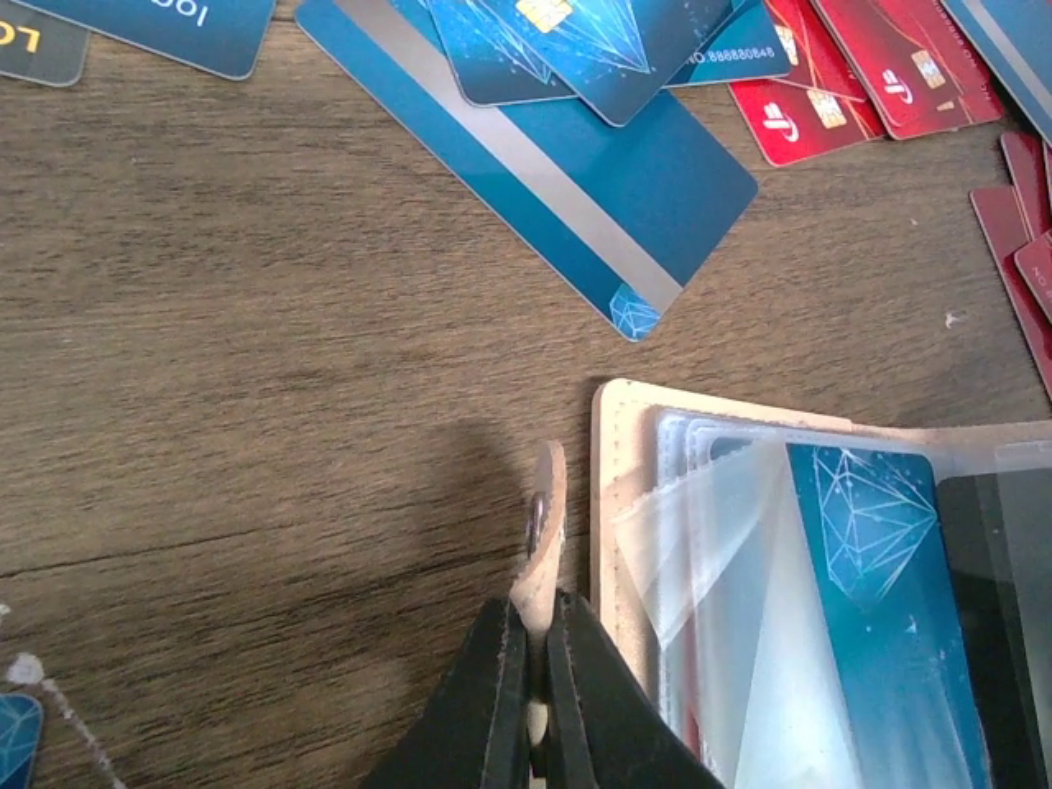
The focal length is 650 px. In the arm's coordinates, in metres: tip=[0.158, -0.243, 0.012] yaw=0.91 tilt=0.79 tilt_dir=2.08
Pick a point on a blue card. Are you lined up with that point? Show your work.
Blue card: at (880, 559)
Going straight down, the gripper lands at: (523, 632)
Offset right in the picture ≈ 0.063 m
Offset up in the picture ≈ 0.010 m
Picture right, in the arm's axes = (cos(yaw), sin(yaw)) = (cos(0.91), sin(0.91)) = (0.614, 0.790)
Picture up, in the arm's axes = (-sin(yaw), cos(yaw)) = (-0.790, 0.614)
Move = offset right · picture right + offset up · picture up = 0.063 · (0.614, 0.790) + 0.010 · (-0.790, 0.614) = (0.031, 0.056) m
Goal = tip + move = (0.158, -0.243) + (0.031, 0.056) = (0.189, -0.187) m
Length of the move = √(0.031² + 0.056²) = 0.064 m
Lined up (within 0.02 m)? 0.064 ≥ 0.02, so no
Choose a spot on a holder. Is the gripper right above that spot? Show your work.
Holder: at (612, 495)
Going straight down, the gripper lands at: (523, 632)
Offset right in the picture ≈ 0.014 m
Offset up in the picture ≈ 0.021 m
Picture right, in the arm's axes = (cos(yaw), sin(yaw)) = (cos(0.91), sin(0.91)) = (0.614, 0.790)
Picture up, in the arm's axes = (-sin(yaw), cos(yaw)) = (-0.790, 0.614)
Move = offset right · picture right + offset up · picture up = 0.014 · (0.614, 0.790) + 0.021 · (-0.790, 0.614) = (-0.008, 0.024) m
Goal = tip + move = (0.158, -0.243) + (-0.008, 0.024) = (0.150, -0.219) m
Length of the move = √((-0.008)² + 0.024²) = 0.025 m
Lined up (within 0.02 m)? 0.025 ≥ 0.02, so no
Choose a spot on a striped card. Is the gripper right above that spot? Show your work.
Striped card: at (559, 181)
Going straight down, the gripper lands at: (523, 632)
Offset right in the picture ≈ 0.008 m
Offset up in the picture ≈ 0.081 m
Picture right, in the arm's axes = (cos(yaw), sin(yaw)) = (cos(0.91), sin(0.91)) = (0.614, 0.790)
Picture up, in the arm's axes = (-sin(yaw), cos(yaw)) = (-0.790, 0.614)
Move = offset right · picture right + offset up · picture up = 0.008 · (0.614, 0.790) + 0.081 · (-0.790, 0.614) = (-0.059, 0.056) m
Goal = tip + move = (0.158, -0.243) + (-0.059, 0.056) = (0.099, -0.187) m
Length of the move = √((-0.059)² + 0.056²) = 0.081 m
Lined up (within 0.02 m)? 0.081 ≥ 0.02, so no
